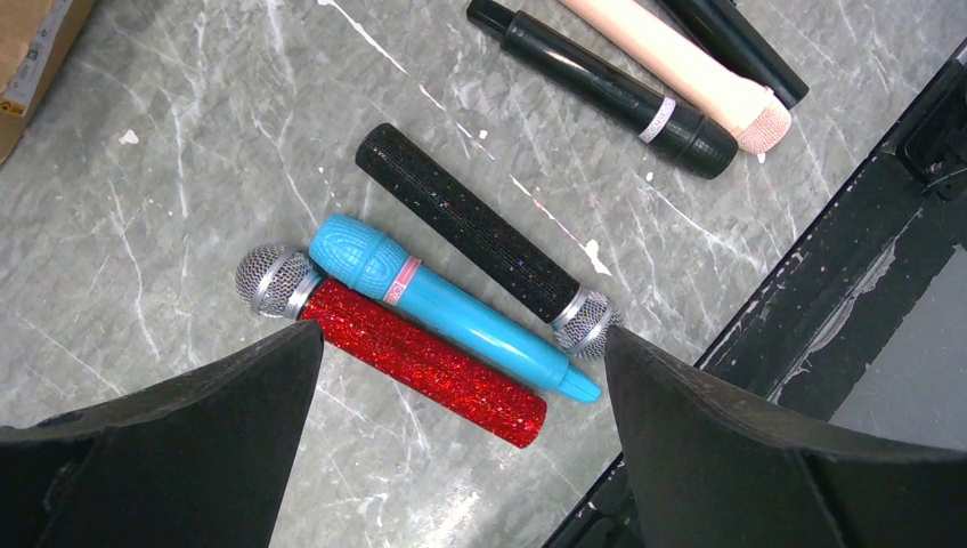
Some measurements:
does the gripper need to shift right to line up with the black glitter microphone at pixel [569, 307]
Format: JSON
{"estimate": true}

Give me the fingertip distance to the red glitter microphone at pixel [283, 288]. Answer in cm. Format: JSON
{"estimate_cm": 21.4}

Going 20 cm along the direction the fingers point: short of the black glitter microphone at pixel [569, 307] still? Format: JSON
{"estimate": false}

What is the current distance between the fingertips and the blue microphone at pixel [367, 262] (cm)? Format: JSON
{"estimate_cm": 19.9}

